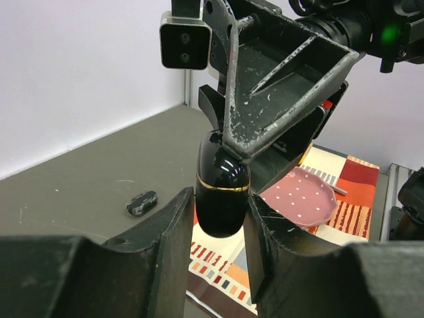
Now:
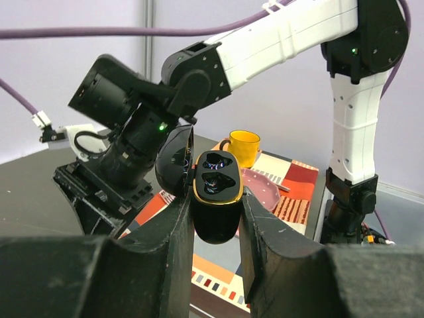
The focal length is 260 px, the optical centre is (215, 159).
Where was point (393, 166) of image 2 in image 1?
out of view
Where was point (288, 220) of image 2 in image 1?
[346, 232]
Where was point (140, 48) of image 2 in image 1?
hidden
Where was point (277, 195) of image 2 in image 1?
[334, 200]
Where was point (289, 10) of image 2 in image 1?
out of view
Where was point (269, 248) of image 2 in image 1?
on the gripper
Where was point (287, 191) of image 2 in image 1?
[344, 194]
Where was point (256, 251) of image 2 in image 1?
on the gripper
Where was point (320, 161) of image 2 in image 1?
[380, 157]
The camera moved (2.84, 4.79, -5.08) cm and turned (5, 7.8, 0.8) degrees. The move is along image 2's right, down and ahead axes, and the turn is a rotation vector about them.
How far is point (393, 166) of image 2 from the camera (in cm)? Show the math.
Same point in image 1: out of view, so can't triangulate
Estimated depth ~ 73.1 cm
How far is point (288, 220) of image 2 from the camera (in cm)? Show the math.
Same point in image 1: (346, 232)
Lens distortion: small
Corrected for the turn = (346, 232) rotated by (-5, -7.8, -0.8) degrees = (308, 251)
Parallax in y = 251 - 220 = 31 px
Pixels from centre = 251 - 159 = 92 px
Depth = (focal length * move down - pixels from centre * move ahead) / parallax = (260 * 4.79 - 92 * (-5.08)) / 31 = (1245.4 - (-467.36)) / 31 = 1712.76 / 31 = 55.3 cm
